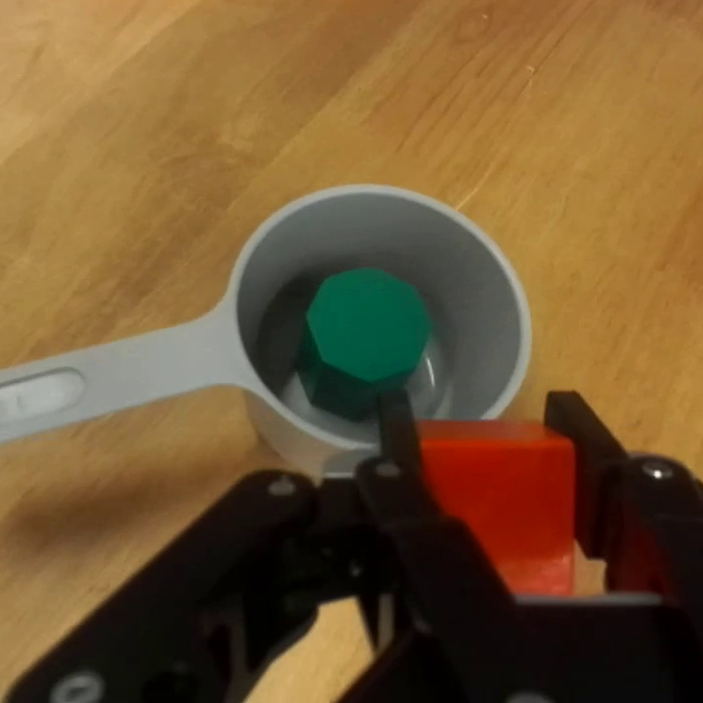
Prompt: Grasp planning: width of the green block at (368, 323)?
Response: Roughly 3.6 centimeters.

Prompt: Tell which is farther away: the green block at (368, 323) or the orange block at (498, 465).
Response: That would be the green block.

